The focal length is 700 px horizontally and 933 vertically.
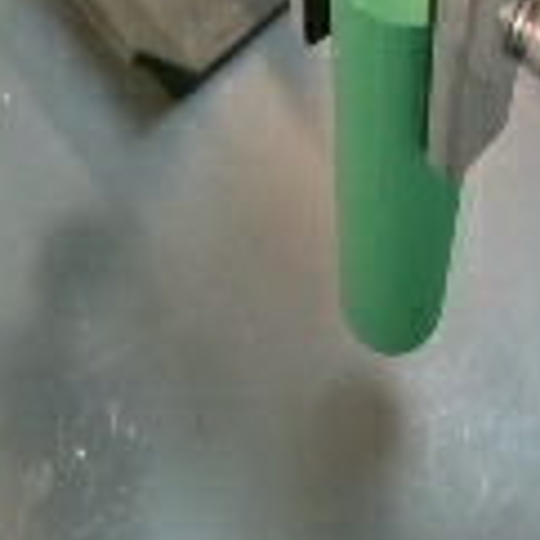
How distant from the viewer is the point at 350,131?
14.9 cm

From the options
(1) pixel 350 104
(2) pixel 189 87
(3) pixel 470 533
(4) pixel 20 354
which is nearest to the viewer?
(1) pixel 350 104

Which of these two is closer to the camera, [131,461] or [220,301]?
[131,461]

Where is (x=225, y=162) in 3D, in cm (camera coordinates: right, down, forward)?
(-1.8, -3.4, 29.8)

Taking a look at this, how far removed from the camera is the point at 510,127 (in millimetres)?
292

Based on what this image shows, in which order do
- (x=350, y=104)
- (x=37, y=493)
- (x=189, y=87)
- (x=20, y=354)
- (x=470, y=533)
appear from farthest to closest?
1. (x=189, y=87)
2. (x=20, y=354)
3. (x=37, y=493)
4. (x=470, y=533)
5. (x=350, y=104)

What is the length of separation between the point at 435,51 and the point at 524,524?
156 mm

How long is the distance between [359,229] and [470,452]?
4.03 inches

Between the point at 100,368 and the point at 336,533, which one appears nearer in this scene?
the point at 336,533

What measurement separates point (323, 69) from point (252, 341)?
4.13 inches

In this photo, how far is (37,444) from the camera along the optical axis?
0.26 metres

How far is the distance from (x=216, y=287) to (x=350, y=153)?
0.427ft

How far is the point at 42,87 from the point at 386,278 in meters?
0.20

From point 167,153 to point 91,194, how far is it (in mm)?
33

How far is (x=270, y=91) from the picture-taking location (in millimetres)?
311

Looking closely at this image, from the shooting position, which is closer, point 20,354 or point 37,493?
point 37,493

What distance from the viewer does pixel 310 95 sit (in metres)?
0.31

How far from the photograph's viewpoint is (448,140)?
12.8 centimetres

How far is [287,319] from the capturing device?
0.27 metres

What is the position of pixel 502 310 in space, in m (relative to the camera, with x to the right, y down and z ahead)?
(0.089, 0.012, 0.260)

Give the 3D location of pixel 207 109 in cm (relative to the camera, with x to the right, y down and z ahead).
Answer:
(-2.7, -5.3, 31.0)

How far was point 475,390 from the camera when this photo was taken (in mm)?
250

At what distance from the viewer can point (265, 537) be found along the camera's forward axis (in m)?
0.24
